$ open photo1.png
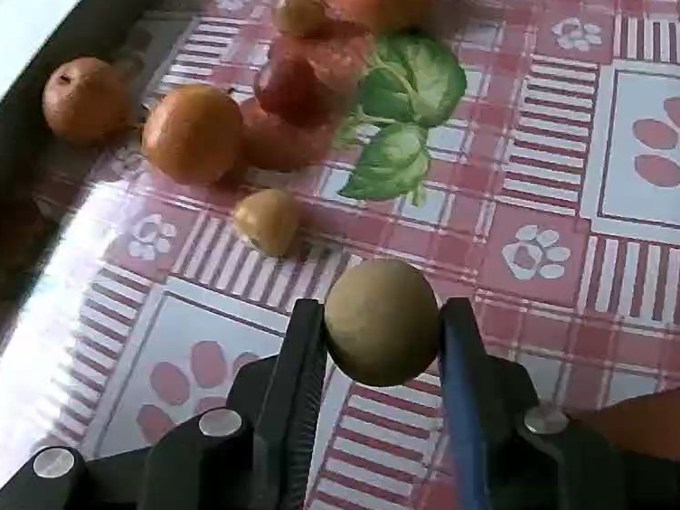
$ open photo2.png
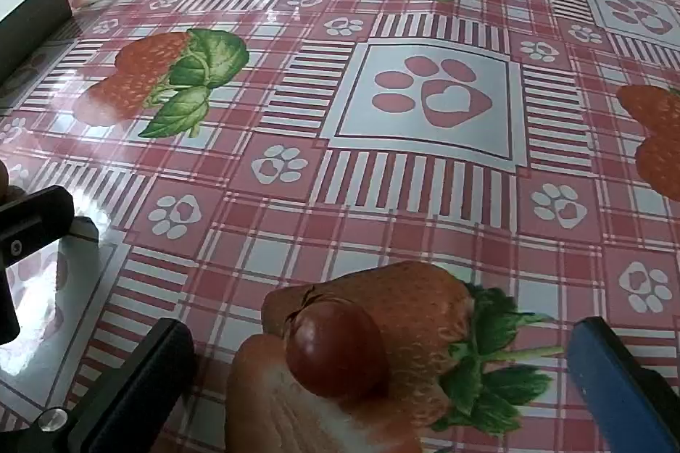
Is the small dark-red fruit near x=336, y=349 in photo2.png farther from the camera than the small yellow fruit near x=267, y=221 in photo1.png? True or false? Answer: False.
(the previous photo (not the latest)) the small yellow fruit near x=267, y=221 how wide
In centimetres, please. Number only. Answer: 2.1
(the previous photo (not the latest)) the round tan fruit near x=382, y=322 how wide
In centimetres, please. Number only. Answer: 2.4
